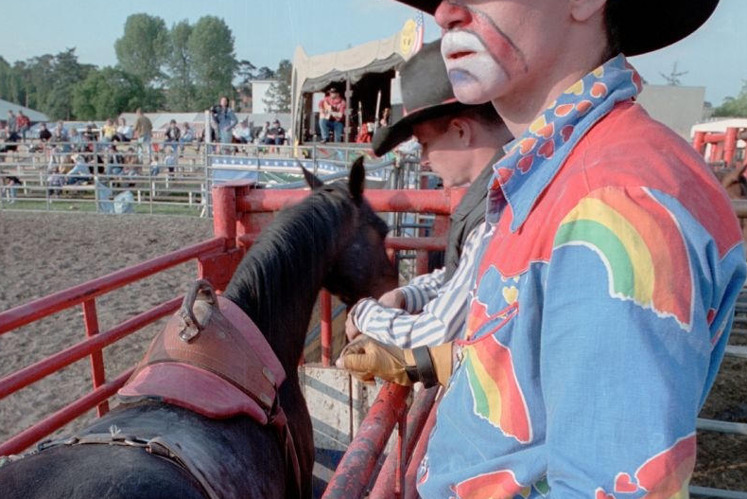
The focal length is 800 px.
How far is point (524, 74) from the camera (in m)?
0.816
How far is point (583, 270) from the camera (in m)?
0.657
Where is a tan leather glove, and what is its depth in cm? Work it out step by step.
Location: (397, 363)
Endpoints: (338, 358), (452, 368)
Span in pixels = sqrt((452 - 338)**2 + (368 - 358)**2) = 114 px
Actual span ~ 18.5 cm
Depth = focal length * actual span / span in pixels = 800 * 18.5 / 114 = 129.8 cm
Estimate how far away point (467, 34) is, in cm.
81.9
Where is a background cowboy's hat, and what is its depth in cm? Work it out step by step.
Location: (420, 98)
Endpoints: (384, 153), (441, 53)
Span in pixels = sqrt((441 - 384)**2 + (153 - 53)**2) = 115 px
Actual span ~ 24.4 cm
Depth = focal length * actual span / span in pixels = 800 * 24.4 / 115 = 169.7 cm
